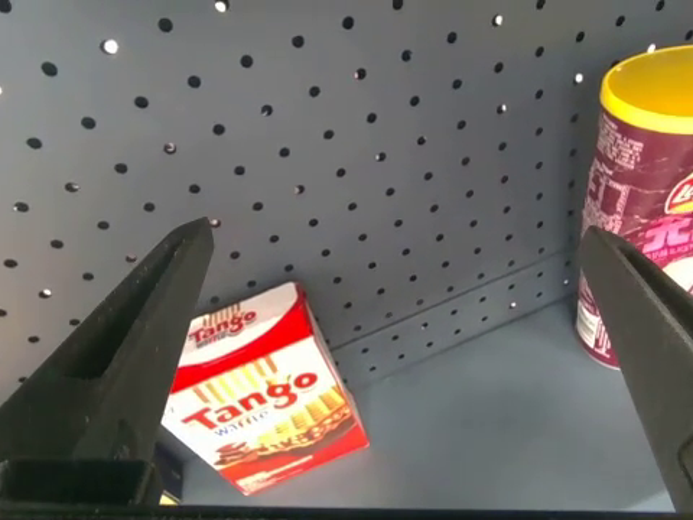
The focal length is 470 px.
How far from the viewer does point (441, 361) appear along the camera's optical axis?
1.275 ft

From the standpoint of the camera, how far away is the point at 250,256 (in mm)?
285

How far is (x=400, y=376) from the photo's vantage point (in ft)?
1.272

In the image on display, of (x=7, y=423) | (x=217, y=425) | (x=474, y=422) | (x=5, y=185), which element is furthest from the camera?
(x=474, y=422)

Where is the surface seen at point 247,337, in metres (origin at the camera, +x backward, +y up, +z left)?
(-0.266, -0.043, 0.055)

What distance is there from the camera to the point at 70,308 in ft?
0.888

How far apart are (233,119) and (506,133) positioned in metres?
0.162

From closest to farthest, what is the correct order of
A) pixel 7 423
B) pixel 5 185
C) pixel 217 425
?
pixel 7 423 → pixel 5 185 → pixel 217 425

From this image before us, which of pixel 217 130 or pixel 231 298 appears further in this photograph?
pixel 231 298

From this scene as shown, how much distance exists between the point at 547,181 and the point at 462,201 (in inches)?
2.51

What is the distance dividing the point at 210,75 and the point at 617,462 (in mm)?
332

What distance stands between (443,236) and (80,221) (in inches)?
8.53

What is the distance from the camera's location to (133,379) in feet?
0.283

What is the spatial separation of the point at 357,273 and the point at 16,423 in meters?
0.255

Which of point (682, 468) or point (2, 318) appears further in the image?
point (2, 318)

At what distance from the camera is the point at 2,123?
0.206 m

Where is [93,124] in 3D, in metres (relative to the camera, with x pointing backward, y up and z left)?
(-0.217, 0.062, 0.115)

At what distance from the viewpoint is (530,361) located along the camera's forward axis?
368 mm

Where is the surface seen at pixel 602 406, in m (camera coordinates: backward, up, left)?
(-0.328, -0.104, -0.182)

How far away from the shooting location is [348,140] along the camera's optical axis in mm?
259

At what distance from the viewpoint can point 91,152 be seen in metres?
0.224

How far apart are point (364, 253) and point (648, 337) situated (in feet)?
0.721

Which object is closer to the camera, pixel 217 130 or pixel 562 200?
pixel 217 130
